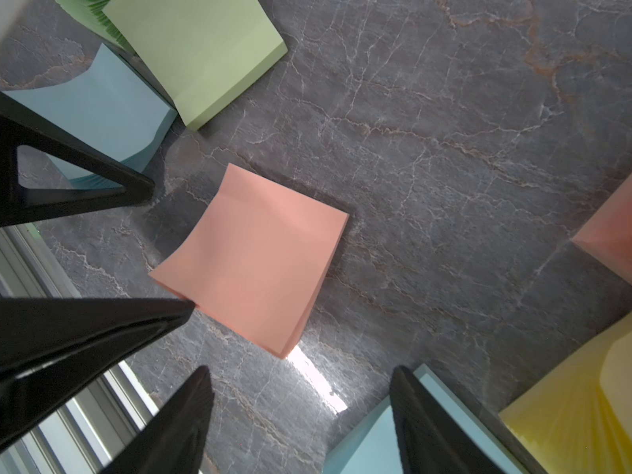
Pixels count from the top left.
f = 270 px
the spot at 21,448 distance to camera (centimetres) = 19
the spot at 398,414 depth (centimetres) = 9
estimated depth of the spot at 489,185 (centimetres) = 15
distant one of the spot at 92,262, the spot at 610,444 = spot at 92,262
camera range to the spot at 364,433 (centimetres) = 14
3D dist the spot at 92,262 to the spot at 21,448 (centimetres) = 14
the spot at 599,446 distance from lens (centimetres) = 11
3D dist the spot at 398,414 to the spot at 489,185 (centimetres) = 11
